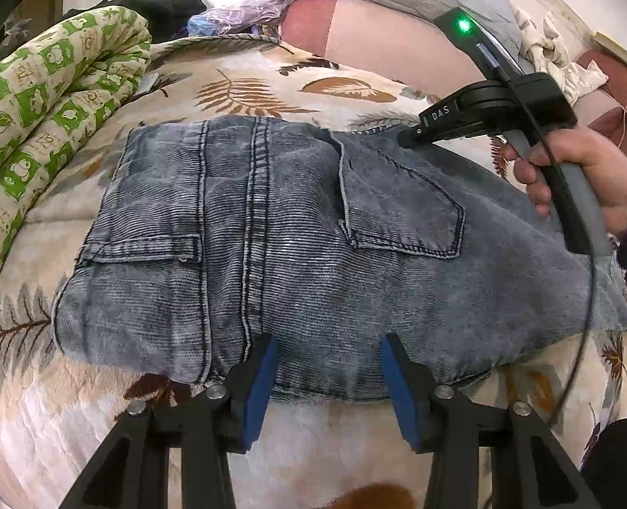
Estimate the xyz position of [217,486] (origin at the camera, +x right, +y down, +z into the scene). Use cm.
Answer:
(-2.2, 4.9, 4.0)

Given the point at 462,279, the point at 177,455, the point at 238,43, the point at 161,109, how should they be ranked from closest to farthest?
the point at 177,455, the point at 462,279, the point at 161,109, the point at 238,43

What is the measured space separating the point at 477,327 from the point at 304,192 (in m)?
0.126

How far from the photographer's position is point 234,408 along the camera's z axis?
6.9cm

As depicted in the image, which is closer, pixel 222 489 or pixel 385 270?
pixel 222 489

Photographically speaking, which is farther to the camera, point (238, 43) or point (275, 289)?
point (238, 43)

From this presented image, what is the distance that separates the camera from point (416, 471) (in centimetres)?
10.1

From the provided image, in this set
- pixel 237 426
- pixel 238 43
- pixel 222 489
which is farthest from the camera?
pixel 238 43

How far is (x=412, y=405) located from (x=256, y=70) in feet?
1.603

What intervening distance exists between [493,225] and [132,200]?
0.266 m

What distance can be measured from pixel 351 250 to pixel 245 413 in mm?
83

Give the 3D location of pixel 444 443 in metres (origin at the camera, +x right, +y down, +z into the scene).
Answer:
(0.032, 0.047, 0.050)

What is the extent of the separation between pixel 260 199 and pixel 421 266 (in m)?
0.094

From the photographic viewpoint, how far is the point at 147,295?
9.4 cm

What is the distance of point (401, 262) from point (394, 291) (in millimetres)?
18

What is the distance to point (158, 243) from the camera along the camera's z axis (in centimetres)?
10.9

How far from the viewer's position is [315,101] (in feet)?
1.071

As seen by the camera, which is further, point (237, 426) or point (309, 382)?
point (309, 382)

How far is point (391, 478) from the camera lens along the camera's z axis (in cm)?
9.8

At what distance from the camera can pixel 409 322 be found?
0.414 ft

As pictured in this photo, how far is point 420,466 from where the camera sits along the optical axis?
10.2cm

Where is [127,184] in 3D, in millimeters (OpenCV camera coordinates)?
(-116, -45, 137)

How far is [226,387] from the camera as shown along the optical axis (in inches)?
3.01
